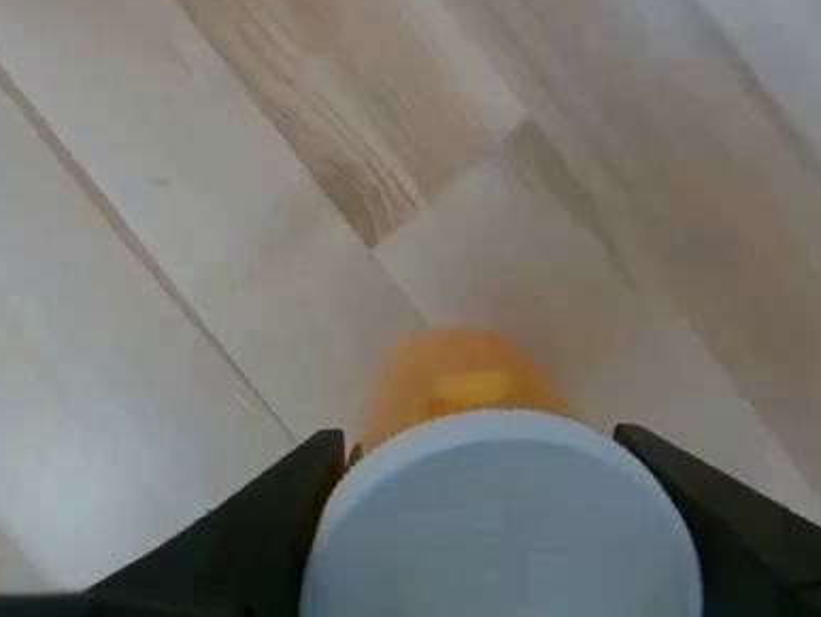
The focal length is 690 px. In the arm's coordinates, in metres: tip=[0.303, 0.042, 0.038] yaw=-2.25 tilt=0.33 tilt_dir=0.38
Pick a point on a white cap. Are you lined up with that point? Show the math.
White cap: pixel (503, 573)
Where the gripper would land: (472, 459)
Offset right in the picture ~ 0.011 m
Offset up in the picture ~ 0.002 m
Picture right, in the arm's axes = (cos(yaw), sin(yaw)) = (cos(-2.25), sin(-2.25)) = (-0.628, -0.778)
Picture up, in the arm's axes = (-sin(yaw), cos(yaw)) = (0.778, -0.628)
Move = offset right * picture right + offset up * picture up = 0.011 * (-0.628, -0.778) + 0.002 * (0.778, -0.628) = (-0.005, -0.010) m
Goal = tip + move = (0.303, 0.042) + (-0.005, -0.010) = (0.298, 0.032) m
Length of the move = sqrt((-0.005)**2 + (-0.010)**2) = 0.011 m
Lined up (within 0.02 m)? 0.011 < 0.02, so yes
